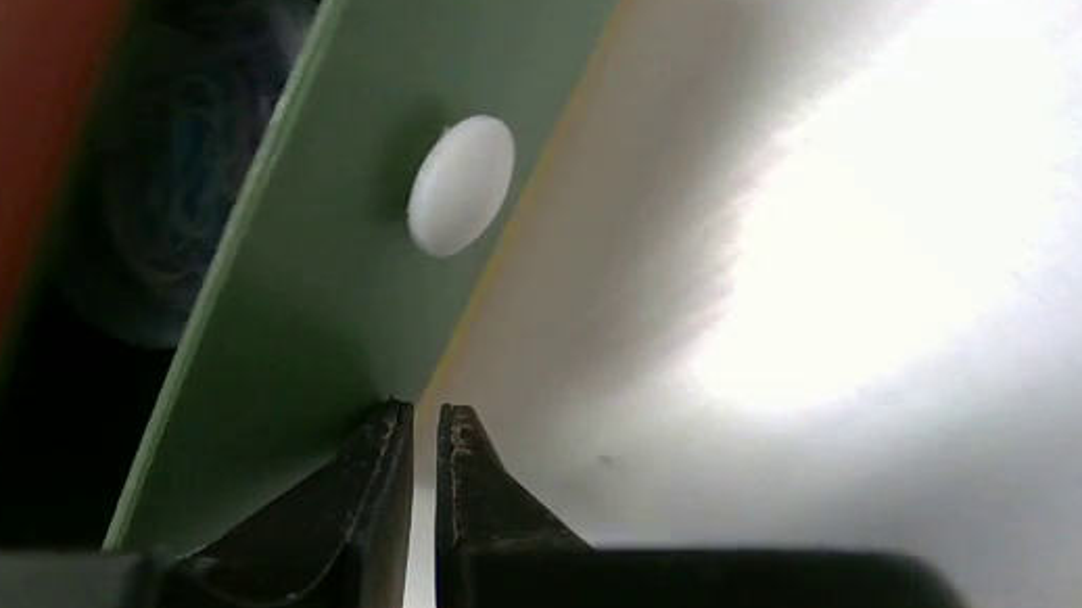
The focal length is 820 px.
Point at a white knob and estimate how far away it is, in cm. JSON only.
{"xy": [462, 184], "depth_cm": 11.9}
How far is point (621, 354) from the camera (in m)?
0.224
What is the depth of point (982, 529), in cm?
18.6
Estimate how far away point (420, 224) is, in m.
0.118
